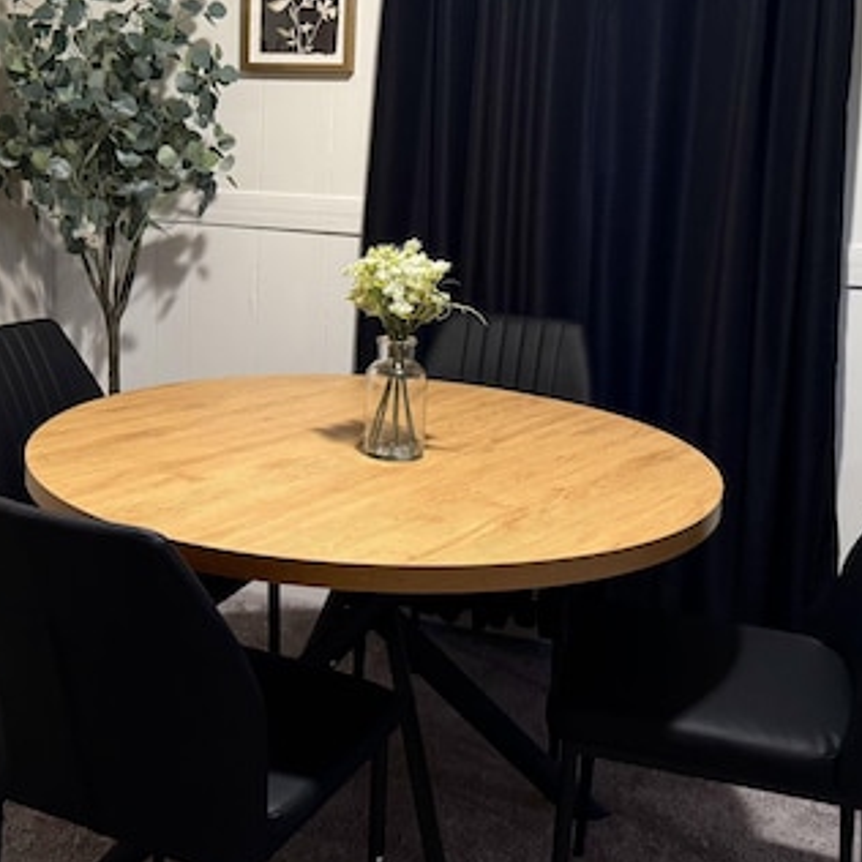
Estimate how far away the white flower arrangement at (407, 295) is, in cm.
197.5
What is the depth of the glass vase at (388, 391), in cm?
203.3
